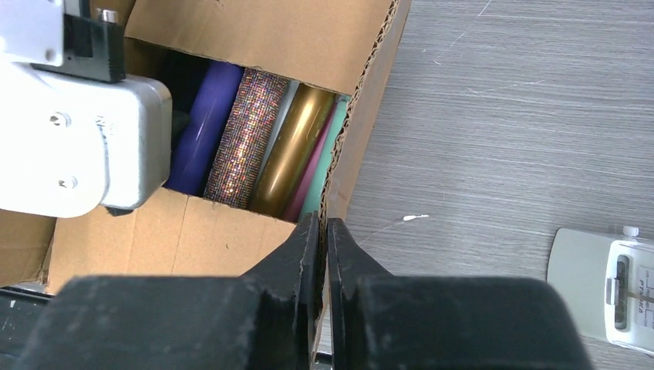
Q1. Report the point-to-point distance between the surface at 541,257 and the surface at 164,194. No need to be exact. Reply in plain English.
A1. 13 inches or so.

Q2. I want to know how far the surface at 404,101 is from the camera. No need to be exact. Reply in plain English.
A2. It's roughly 14 inches from the lens.

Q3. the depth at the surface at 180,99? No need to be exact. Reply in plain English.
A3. 11 inches.

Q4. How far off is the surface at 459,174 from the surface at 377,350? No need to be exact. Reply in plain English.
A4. That's roughly 13 inches.

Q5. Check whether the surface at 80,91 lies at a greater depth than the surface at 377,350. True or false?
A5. True

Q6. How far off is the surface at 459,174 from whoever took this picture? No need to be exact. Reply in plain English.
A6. Somewhere near 13 inches.

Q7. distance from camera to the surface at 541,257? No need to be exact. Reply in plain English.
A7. Roughly 13 inches.

